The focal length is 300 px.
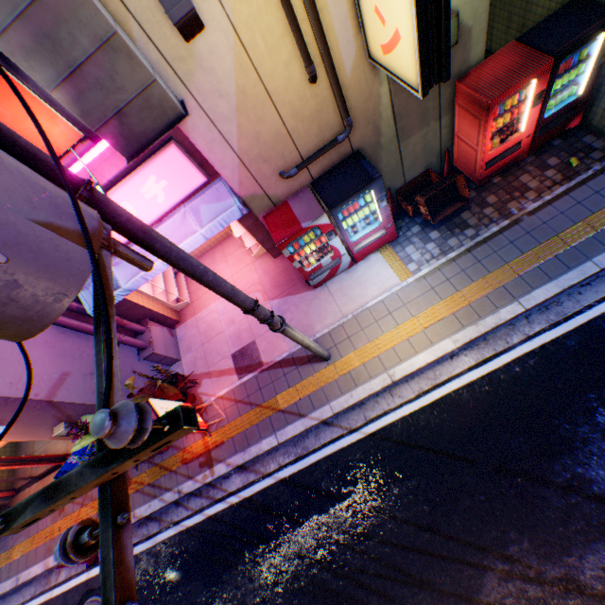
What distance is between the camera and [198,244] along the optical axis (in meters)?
6.08

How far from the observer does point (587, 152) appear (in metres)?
6.16

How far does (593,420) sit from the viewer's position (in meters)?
4.80

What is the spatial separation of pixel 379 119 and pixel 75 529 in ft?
21.5

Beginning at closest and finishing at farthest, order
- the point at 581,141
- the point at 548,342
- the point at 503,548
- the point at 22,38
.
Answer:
the point at 22,38 → the point at 503,548 → the point at 548,342 → the point at 581,141

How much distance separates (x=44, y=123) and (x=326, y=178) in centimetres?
424

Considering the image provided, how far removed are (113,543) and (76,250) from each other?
122 centimetres

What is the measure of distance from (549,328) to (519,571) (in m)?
3.87

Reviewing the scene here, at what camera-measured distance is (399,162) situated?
6.57 meters

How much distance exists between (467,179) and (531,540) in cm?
691

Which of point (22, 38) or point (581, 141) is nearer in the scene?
point (22, 38)

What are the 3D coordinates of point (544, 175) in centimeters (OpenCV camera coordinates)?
(506, -266, 634)

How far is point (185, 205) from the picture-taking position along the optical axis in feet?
19.4

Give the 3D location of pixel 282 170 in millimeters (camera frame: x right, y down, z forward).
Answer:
(-378, -2456, 5633)

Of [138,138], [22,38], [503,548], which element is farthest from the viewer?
[503,548]

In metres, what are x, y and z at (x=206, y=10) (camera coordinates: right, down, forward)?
(-1.14, -3.46, 3.59)

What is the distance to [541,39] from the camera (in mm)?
5105

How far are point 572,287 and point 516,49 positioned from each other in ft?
14.1

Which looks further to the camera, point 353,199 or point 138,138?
point 353,199

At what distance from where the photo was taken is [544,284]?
18.3 feet

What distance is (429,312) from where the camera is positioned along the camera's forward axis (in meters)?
6.22

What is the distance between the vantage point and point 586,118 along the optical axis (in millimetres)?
6258

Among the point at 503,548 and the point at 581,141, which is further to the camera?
the point at 581,141
